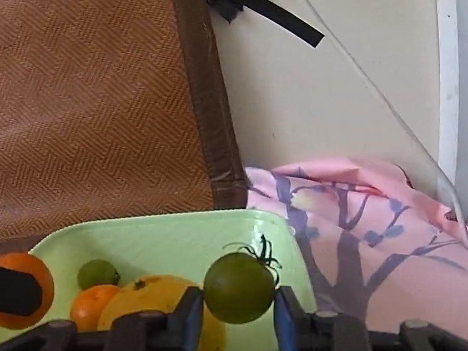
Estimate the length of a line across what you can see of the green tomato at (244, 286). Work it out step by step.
Physical size ≈ 2.5 cm
Edge pixels: (227, 253), (261, 316)
Size in the image = √((261 - 227)² + (316 - 253)²) = 72 px
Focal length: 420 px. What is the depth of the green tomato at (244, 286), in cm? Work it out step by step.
Distance = focal length · physical size / size in the image = 420 · 2.5 / 72 = 14.6 cm
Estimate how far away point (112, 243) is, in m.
0.30
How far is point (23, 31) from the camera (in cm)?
38.3
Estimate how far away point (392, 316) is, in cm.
23.4
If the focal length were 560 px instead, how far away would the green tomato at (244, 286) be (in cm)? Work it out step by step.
Distance = focal length · physical size / size in the image = 560 · 2.5 / 72 = 19.4 cm
